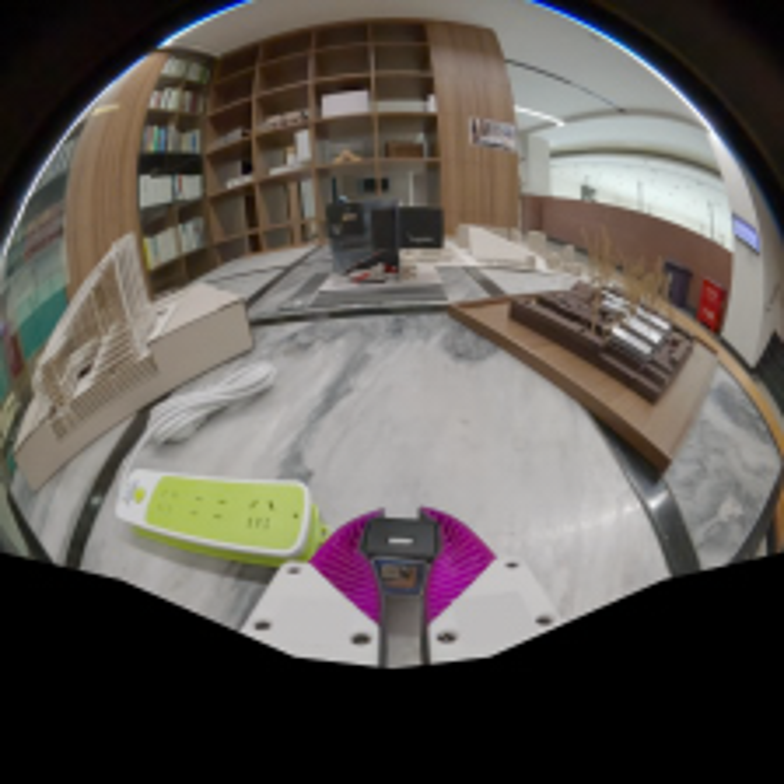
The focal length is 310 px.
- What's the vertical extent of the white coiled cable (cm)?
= 3.6
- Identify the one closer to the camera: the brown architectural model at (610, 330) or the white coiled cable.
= white coiled cable
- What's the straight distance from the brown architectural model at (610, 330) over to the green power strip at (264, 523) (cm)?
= 50.2
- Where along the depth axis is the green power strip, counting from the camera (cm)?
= 17.7
